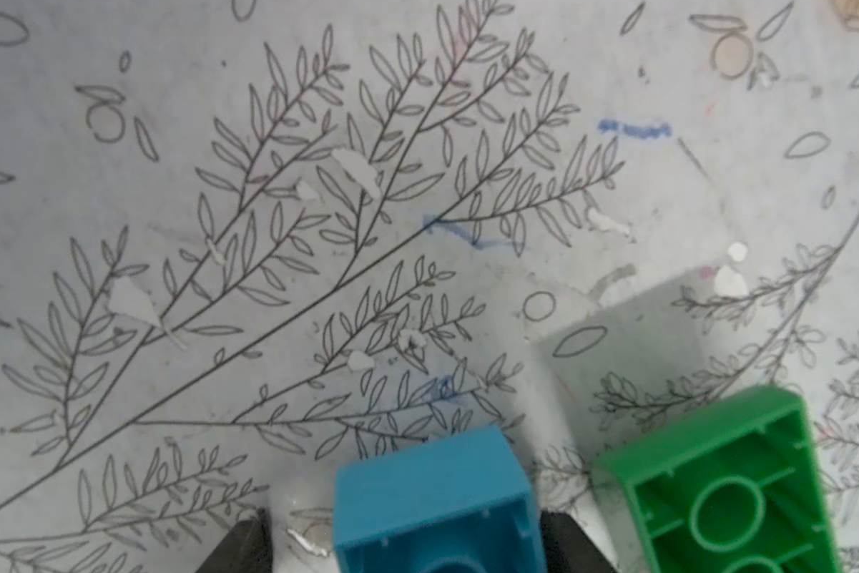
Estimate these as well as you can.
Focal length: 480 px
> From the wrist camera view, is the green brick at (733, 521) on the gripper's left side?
no
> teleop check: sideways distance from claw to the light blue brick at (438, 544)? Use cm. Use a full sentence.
Measured left/right from the fingertips, the light blue brick at (438, 544) sits 0.7 centimeters to the right.
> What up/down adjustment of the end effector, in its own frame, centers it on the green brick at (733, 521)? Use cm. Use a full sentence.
According to the wrist camera, the green brick at (733, 521) sits relative to the claw's center line at 1.0 centimeters up.
